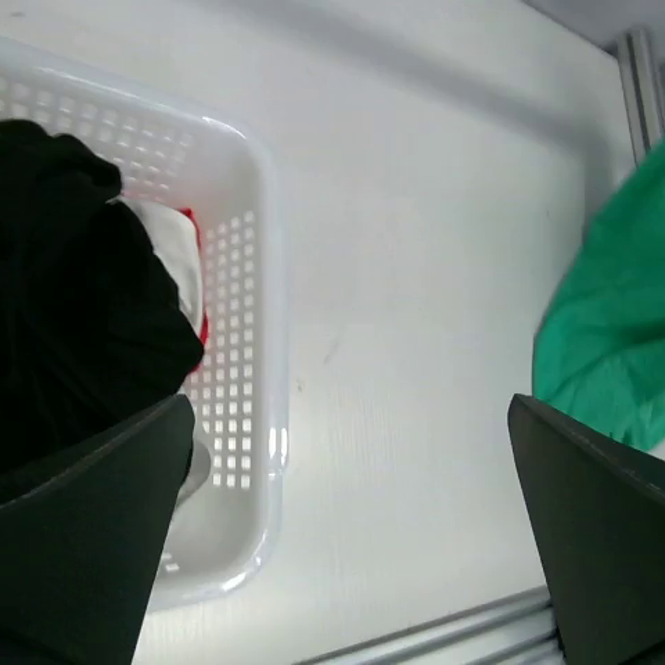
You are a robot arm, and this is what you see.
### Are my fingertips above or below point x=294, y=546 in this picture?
Above

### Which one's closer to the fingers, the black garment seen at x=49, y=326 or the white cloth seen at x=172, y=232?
The black garment

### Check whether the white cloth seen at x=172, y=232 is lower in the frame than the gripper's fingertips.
No

